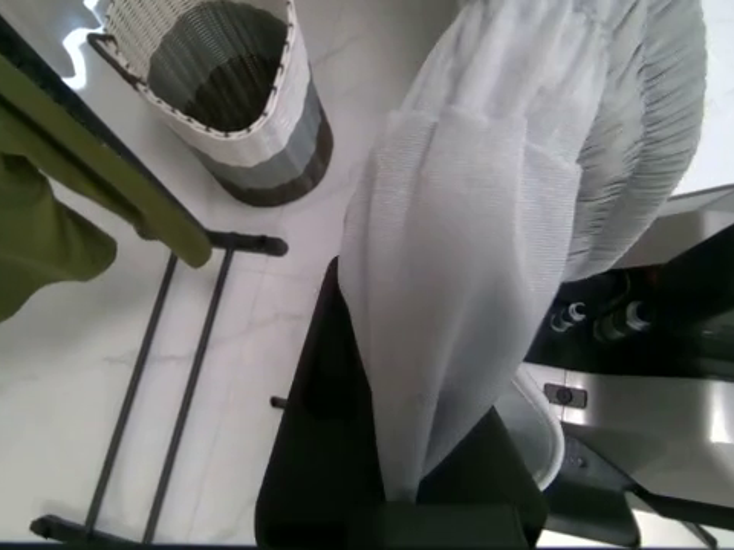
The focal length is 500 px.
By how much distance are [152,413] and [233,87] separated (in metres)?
0.831

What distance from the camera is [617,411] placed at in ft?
1.033

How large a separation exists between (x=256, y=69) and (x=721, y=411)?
1231 millimetres

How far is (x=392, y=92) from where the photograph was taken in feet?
4.344

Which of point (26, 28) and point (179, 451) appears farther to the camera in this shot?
point (26, 28)

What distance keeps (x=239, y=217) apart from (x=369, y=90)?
1.593ft

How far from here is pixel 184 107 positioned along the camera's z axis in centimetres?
116.3

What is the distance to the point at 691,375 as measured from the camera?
28.6 cm

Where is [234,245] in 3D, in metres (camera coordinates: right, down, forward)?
(-0.323, -0.072, 1.199)

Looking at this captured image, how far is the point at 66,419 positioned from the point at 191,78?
86.6 centimetres

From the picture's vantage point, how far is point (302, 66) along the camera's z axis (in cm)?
89.3

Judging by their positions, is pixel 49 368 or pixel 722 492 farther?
pixel 49 368

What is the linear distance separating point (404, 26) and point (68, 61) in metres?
1.037

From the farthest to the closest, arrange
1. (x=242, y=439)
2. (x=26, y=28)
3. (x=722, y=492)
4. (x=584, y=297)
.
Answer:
(x=26, y=28) → (x=242, y=439) → (x=584, y=297) → (x=722, y=492)

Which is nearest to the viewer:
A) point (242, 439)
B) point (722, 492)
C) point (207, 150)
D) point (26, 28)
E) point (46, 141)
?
point (722, 492)

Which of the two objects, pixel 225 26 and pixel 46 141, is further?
pixel 225 26

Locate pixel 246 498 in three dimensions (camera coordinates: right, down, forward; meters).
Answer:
(-0.250, 0.467, 1.016)

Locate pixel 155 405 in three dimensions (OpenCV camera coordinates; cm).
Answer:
(-48.5, 30.1, 110.4)

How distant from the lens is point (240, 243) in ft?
3.930

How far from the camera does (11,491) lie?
1.073m

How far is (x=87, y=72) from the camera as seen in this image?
58.63 inches

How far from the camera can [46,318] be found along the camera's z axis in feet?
3.952

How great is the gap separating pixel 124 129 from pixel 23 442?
0.885 meters
